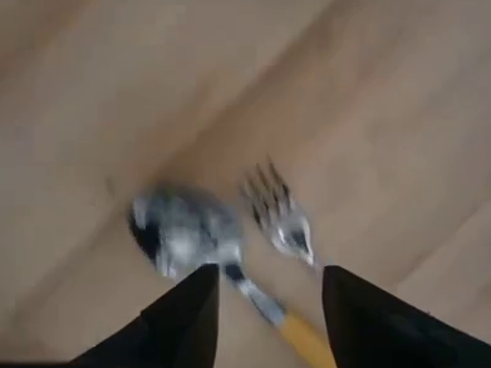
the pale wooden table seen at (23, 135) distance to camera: 16 cm
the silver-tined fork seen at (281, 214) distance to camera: 20 cm
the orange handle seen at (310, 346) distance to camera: 22 cm
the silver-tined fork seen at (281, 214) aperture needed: 2 cm
